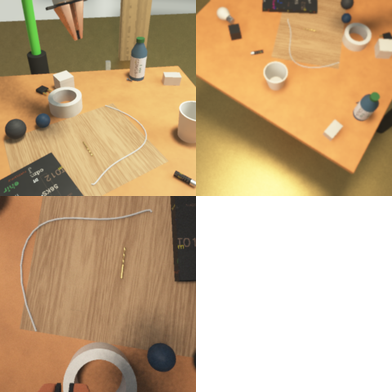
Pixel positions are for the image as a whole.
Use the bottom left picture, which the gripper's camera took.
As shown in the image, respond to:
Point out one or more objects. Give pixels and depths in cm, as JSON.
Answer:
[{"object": "ball", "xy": [161, 357], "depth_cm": 31.4}]

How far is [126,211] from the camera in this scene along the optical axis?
0.363 m

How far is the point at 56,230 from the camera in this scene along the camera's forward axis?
362 mm

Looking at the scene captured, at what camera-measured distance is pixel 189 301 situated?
0.358 metres

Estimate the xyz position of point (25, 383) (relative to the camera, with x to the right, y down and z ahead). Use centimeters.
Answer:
(-12.4, 15.2, 35.4)

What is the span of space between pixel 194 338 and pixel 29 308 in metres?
0.285

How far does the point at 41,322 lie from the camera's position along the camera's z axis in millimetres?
357

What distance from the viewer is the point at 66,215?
1.191 feet

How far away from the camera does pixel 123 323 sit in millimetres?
357

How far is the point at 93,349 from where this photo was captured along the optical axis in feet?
1.010

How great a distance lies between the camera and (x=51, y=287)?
359 millimetres

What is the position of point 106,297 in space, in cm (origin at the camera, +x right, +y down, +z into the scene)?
(1.5, 0.6, 35.8)
